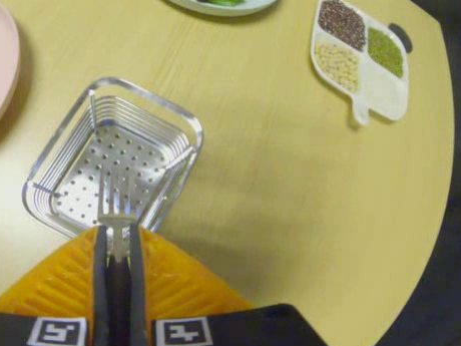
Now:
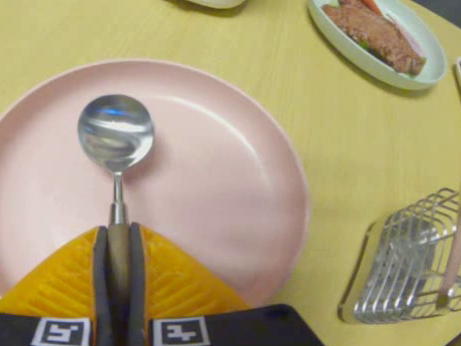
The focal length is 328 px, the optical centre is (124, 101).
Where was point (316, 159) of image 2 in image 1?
[65, 65]
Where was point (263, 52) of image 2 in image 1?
out of view
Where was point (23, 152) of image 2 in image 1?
out of view
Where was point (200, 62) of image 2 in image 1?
out of view
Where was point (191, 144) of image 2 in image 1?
out of view
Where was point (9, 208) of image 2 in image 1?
out of view
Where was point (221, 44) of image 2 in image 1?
out of view
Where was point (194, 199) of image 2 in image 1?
out of view
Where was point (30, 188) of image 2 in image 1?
out of view
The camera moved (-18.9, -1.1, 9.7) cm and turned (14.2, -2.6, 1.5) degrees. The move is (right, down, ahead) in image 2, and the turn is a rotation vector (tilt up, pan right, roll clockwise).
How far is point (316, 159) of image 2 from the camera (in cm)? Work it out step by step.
In image 1: (65, 65)
Lens distortion: too large to triangulate
Depth by eye ≈ 21.7 cm
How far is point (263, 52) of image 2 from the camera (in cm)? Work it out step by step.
In image 1: out of view, so can't triangulate
Depth by eye ≈ 29.0 cm
